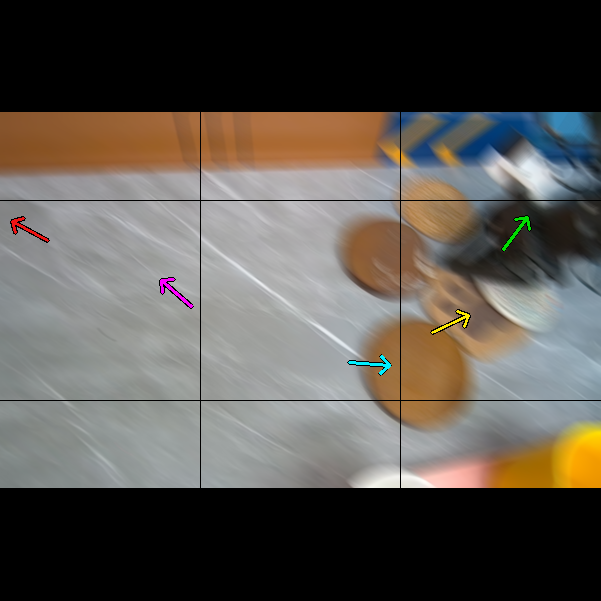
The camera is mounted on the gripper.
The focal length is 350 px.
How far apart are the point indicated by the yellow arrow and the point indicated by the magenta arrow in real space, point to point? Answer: 34.1 centimetres
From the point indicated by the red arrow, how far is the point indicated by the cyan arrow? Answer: 43.3 centimetres
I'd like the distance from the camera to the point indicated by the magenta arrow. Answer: 39.8 centimetres
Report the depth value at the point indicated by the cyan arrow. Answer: 34.3 centimetres
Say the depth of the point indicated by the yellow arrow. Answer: 38.4 centimetres
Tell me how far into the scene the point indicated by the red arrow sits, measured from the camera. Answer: 43.1 centimetres
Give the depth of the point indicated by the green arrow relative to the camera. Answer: 30.4 centimetres
